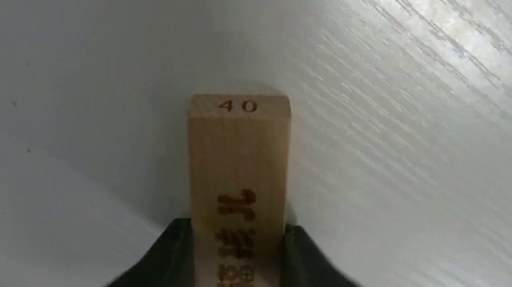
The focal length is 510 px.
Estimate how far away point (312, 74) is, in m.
0.127
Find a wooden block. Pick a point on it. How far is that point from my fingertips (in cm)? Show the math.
Where the fingertips would meet: at (234, 236), depth ≈ 14.9 cm
Wooden block: at (239, 133), depth ≈ 11.9 cm
Ahead = object depth − fingertip depth = 11.9 − 14.9 = -3.0 cm
Right of the fingertips ≈ 0.2 cm
Down from the fingertips ≈ -2.8 cm
Total distance = √(ahead² + right² + down²) = √((-3.0)² + 0.2² + (-2.8)²) = 4.1 cm
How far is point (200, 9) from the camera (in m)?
0.121
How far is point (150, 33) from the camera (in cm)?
12.4
